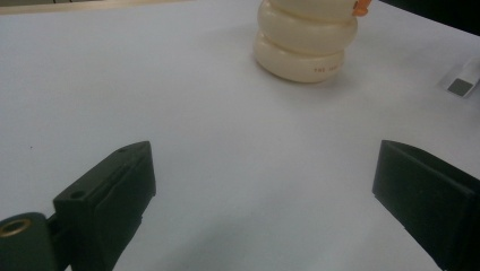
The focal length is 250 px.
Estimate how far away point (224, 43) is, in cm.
30.6
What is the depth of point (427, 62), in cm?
34.2
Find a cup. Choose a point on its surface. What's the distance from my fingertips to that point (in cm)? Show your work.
Where the fingertips would meet: pixel (261, 151), depth: about 11.4 cm
Cup: pixel (306, 40), depth: about 22.4 cm
Ahead = object depth - fingertip depth = 22.4 - 11.4 = 11.0 cm
Right of the fingertips: about 5.1 cm
Down from the fingertips: about -9.5 cm
Straight-line distance = sqrt(ahead^2 + right^2 + down^2) = sqrt(11.0^2 + 5.1^2 + (-9.5)^2) = 15.4 cm
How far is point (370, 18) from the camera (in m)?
0.447
